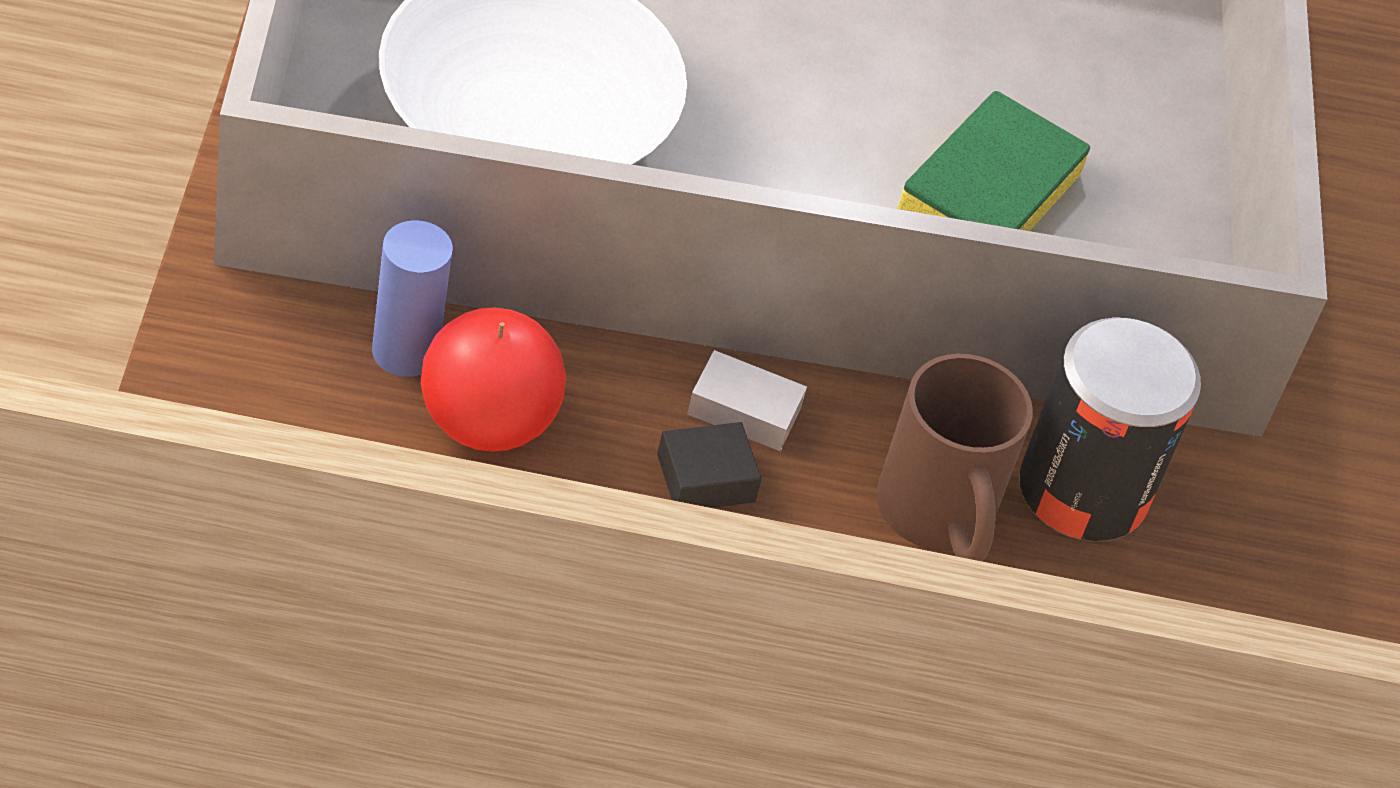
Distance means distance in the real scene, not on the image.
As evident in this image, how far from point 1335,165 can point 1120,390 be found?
36.9 centimetres

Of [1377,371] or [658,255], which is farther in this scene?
[1377,371]

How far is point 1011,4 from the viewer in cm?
189.8

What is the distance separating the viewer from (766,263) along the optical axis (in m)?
1.627

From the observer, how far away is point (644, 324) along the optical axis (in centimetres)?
167.3

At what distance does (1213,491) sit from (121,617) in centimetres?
65.9

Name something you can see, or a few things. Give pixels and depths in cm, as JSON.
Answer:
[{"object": "mug", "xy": [947, 475], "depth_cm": 156.7}]

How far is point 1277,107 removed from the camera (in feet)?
5.695

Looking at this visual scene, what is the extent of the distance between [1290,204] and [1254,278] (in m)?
0.077

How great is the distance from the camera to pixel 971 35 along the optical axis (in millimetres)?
1874

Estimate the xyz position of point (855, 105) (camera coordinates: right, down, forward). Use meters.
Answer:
(0.095, -0.176, 1.819)

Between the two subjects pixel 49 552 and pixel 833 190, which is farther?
pixel 833 190

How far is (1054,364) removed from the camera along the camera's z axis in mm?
1670

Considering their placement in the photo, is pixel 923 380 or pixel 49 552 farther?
pixel 923 380

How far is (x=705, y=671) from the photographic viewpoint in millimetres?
1268

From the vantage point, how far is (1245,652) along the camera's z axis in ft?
3.972

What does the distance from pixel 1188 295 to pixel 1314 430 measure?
0.148m

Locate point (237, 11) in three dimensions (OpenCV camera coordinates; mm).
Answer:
(-444, -367, 2866)
